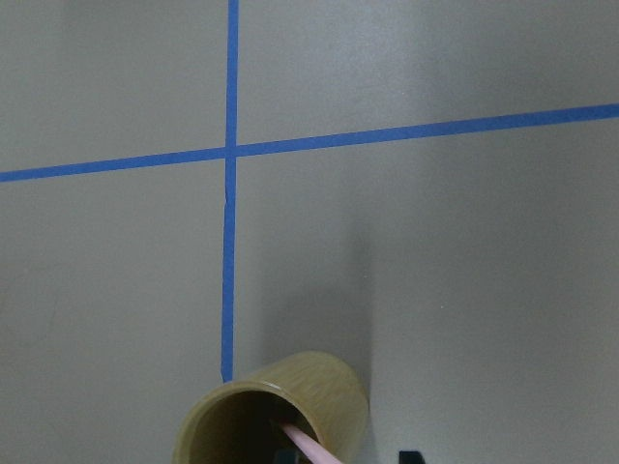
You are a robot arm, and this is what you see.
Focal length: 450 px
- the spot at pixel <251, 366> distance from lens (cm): 34.7
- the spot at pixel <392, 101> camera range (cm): 35.0
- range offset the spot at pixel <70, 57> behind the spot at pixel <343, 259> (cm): 10.0
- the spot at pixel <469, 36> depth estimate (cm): 34.2
